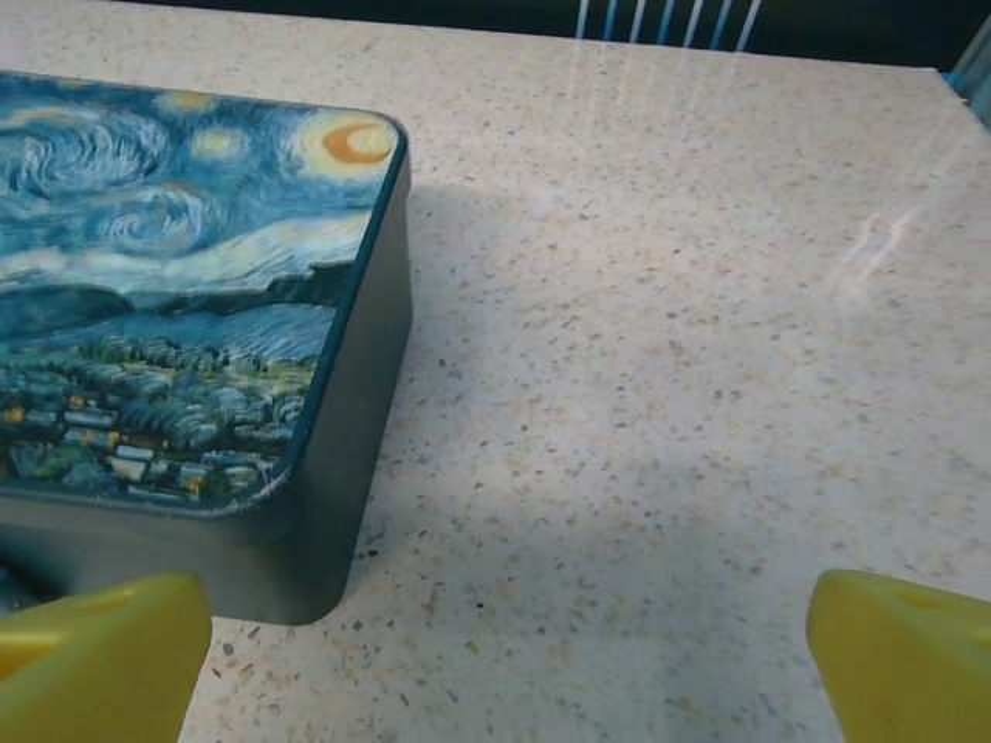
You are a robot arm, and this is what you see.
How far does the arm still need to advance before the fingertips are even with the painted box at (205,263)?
Looks like 6 cm.

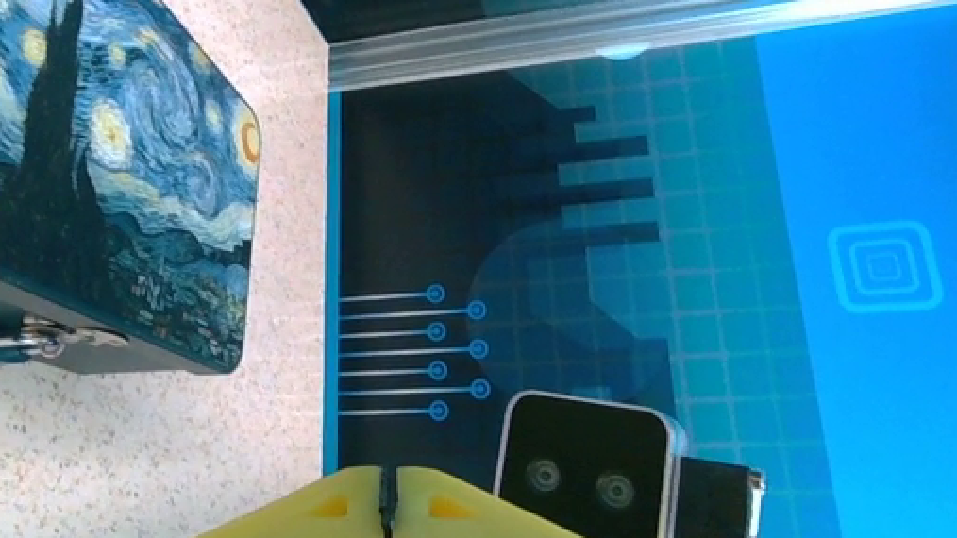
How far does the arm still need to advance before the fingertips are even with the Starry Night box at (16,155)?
Looks like 12 cm.

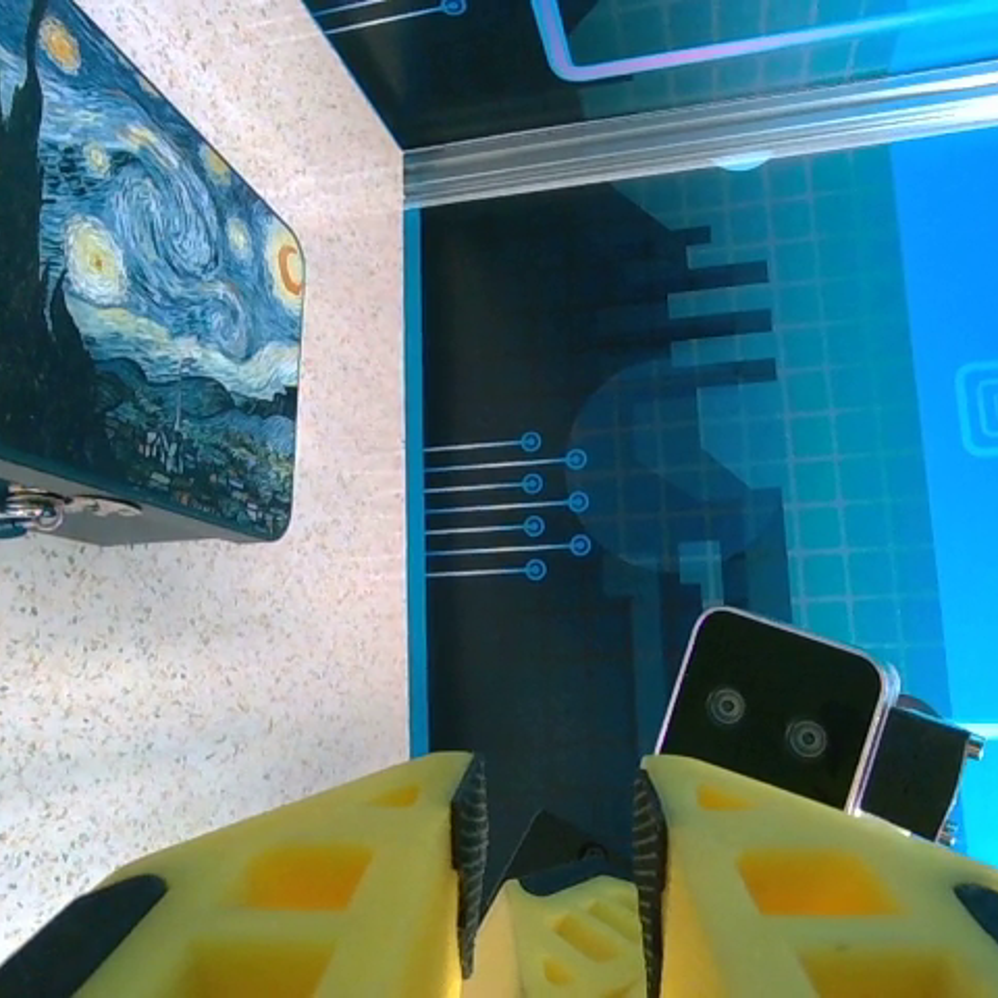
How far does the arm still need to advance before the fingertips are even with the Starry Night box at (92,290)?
Looks like 15 cm.

